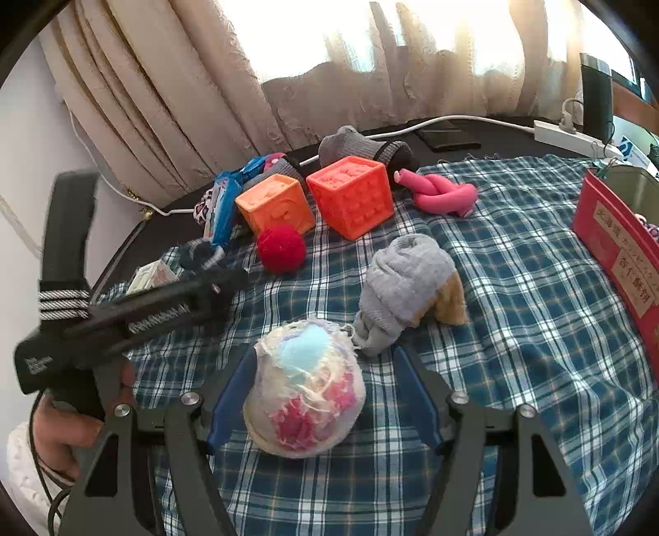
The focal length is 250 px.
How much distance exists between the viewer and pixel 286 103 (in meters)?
0.39

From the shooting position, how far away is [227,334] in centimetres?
18.9

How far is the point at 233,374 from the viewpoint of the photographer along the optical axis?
0.09 meters

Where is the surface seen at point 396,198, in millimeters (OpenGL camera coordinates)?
(74, 84, -241)

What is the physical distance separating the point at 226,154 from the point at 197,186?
4.93 inches

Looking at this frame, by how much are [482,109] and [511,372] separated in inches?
19.43

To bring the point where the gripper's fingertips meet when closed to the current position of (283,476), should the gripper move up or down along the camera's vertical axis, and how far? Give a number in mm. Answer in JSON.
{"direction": "down", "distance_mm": 67}

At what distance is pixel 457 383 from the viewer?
0.363 ft

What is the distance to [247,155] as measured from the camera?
18.59 inches

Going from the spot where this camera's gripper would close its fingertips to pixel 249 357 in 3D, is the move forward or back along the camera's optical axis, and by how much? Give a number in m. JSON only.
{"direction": "back", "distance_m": 0.030}

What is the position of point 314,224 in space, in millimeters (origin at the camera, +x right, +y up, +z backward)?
(-10, 57, -247)

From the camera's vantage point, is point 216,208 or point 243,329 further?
point 216,208

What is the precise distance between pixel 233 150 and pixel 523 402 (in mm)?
582

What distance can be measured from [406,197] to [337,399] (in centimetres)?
20.8

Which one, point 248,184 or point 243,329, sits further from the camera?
point 248,184

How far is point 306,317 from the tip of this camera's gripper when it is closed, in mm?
47

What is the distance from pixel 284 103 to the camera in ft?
1.28

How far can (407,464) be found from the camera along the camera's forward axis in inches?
3.63

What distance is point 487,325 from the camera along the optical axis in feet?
0.40

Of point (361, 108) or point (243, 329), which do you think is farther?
point (361, 108)

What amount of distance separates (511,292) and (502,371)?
0.06 m

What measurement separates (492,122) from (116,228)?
90.5cm

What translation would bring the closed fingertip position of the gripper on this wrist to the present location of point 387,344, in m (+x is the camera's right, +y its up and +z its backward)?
(0.033, 0.003, -0.001)

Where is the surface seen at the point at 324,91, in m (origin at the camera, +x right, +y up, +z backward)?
(0.001, 0.345, -0.368)

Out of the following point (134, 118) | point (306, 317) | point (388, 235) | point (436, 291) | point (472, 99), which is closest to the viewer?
point (436, 291)

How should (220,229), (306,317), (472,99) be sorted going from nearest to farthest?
(306,317) < (220,229) < (472,99)

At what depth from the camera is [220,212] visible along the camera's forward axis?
0.799 ft
